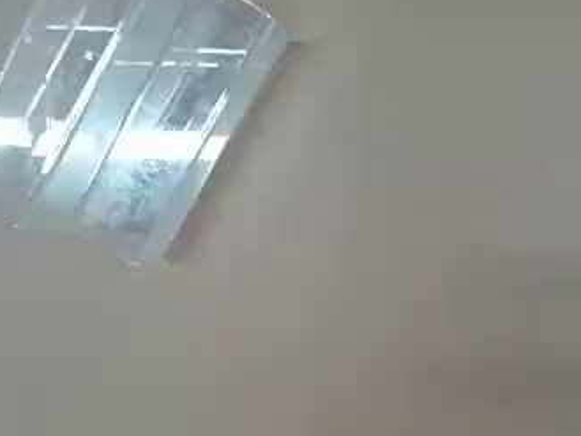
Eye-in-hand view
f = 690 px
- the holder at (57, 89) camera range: 64.1 centimeters
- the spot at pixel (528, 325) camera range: 61.6 centimeters
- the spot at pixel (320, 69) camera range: 63.5 centimeters
